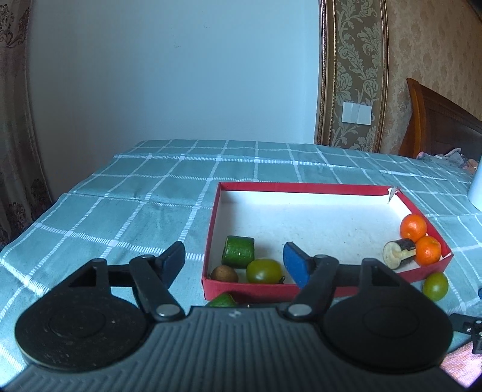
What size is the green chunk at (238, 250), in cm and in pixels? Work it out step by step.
True span ≈ 3.2 cm
Opposite edges: (237, 268), (240, 236)
Apparent span = √((240 - 237)² + (268 - 236)²) = 32 px
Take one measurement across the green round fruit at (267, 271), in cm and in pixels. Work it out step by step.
True span ≈ 3.3 cm
Opposite edges: (246, 271), (282, 271)
Apparent span = 282 - 246 = 36 px
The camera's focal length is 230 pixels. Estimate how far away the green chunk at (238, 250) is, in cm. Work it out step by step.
Distance = focal length · true span / apparent span = 230 · 3.2 / 32 = 23.0 cm
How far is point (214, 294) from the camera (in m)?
0.182
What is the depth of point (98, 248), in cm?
24.5
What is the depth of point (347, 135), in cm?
87.3
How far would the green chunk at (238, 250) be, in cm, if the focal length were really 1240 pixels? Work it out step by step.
Distance = focal length · true span / apparent span = 1240 · 3.2 / 32 = 124.0 cm
